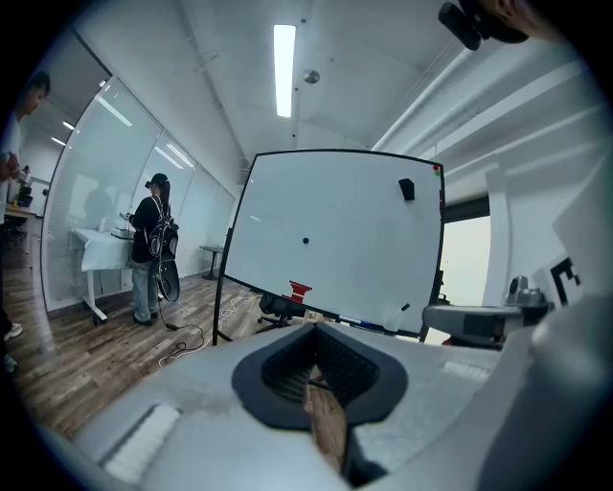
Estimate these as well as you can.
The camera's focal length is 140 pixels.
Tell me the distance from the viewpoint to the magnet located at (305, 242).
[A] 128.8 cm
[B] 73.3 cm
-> [B] 73.3 cm
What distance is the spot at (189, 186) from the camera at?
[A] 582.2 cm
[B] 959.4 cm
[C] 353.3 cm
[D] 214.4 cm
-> [D] 214.4 cm
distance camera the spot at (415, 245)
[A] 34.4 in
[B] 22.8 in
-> [B] 22.8 in
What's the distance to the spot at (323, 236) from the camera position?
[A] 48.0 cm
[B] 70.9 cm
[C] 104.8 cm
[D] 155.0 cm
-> [B] 70.9 cm
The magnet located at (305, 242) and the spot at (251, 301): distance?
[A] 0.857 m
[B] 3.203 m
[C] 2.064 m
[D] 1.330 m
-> [C] 2.064 m
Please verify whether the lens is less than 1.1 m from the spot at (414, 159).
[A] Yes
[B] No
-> [A] Yes
